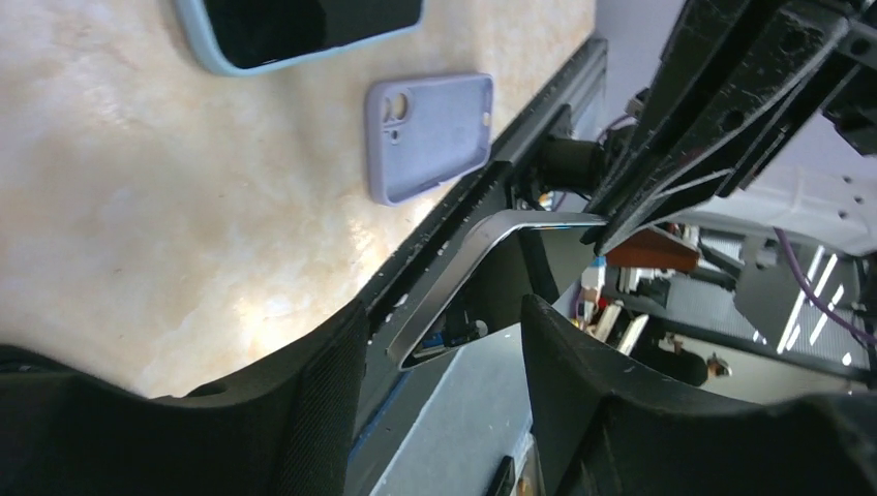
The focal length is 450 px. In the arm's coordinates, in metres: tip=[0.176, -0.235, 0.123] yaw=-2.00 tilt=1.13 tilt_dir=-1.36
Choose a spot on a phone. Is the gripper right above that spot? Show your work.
Phone: pixel (253, 36)
Where the gripper would land: (445, 305)
Error right in the picture: about 0.010 m (as if seen from straight overhead; perspective puts the point's pixel left of the landing spot)
Error up in the picture: about 0.091 m
Picture right, in the arm's axes = (cos(yaw), sin(yaw)) = (cos(-2.00), sin(-2.00)) = (-0.416, -0.909)
Picture up, in the arm's axes = (-sin(yaw), cos(yaw)) = (0.909, -0.416)
Move = error right * picture right + error up * picture up = 0.010 * (-0.416, -0.909) + 0.091 * (0.909, -0.416) = (0.079, -0.047) m
New position = tip + move = (0.176, -0.235) + (0.079, -0.047) = (0.255, -0.282) m
Distance to move = sqrt(0.079^2 + (-0.047)^2) = 0.092 m
Lined up (within 0.02 m)? 0.092 >= 0.02, so no
